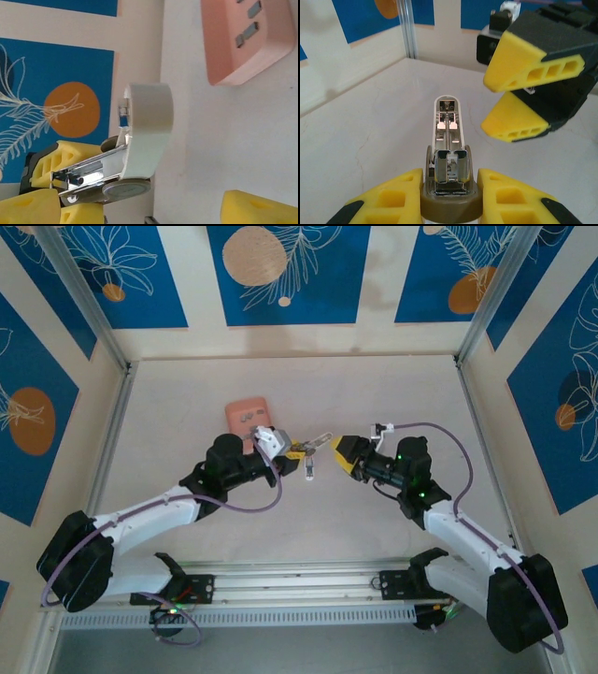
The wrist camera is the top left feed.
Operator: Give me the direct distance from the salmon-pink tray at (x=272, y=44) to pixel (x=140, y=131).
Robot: About 24.9 centimetres
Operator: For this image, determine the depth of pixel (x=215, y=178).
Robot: About 44.5 centimetres
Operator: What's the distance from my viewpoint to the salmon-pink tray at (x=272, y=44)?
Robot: About 28.8 centimetres
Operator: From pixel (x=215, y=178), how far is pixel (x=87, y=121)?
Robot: About 44.7 centimetres
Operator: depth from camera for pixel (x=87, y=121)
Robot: About 77.8 centimetres
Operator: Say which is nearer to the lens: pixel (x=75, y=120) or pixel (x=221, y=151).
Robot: Pixel (x=221, y=151)
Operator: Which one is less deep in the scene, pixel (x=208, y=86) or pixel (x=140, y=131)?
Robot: Pixel (x=140, y=131)
